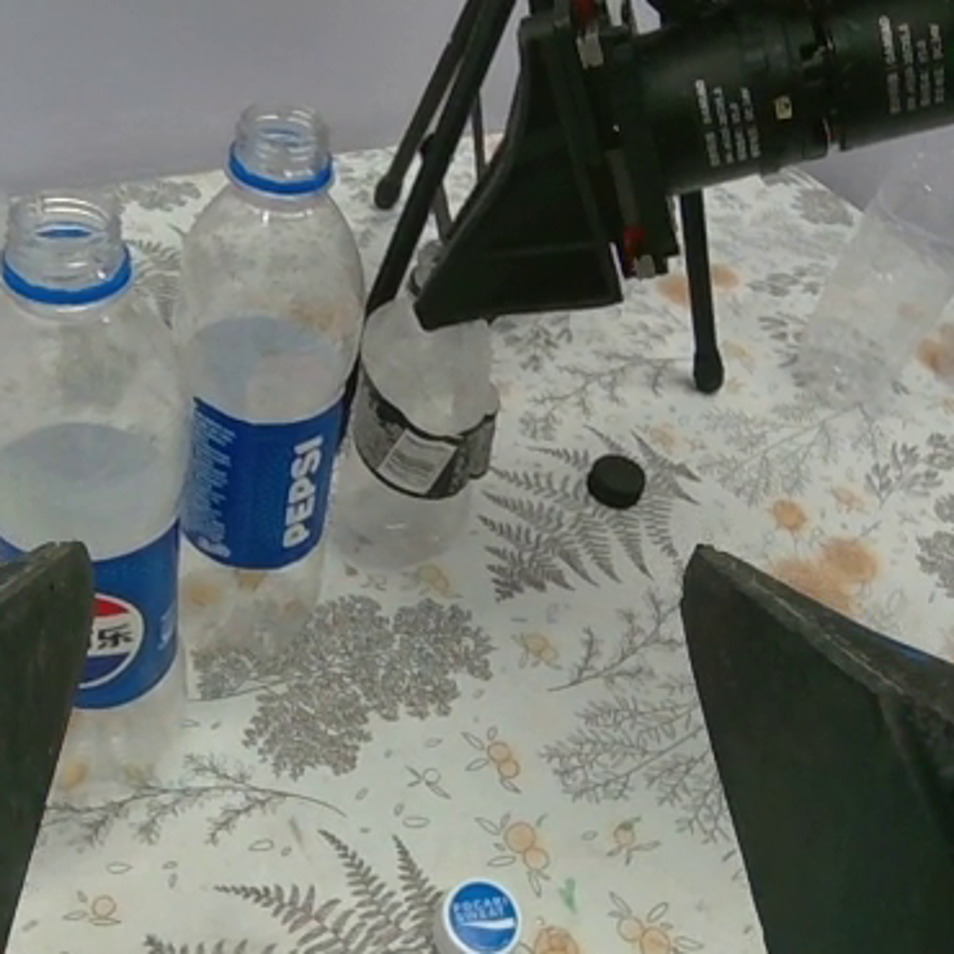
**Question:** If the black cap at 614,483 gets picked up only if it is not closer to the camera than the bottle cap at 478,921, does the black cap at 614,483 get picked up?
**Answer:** Yes

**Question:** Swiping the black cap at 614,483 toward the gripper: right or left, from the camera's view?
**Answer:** Left

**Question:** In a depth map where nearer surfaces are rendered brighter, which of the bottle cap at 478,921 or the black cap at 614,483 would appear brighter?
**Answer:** The bottle cap

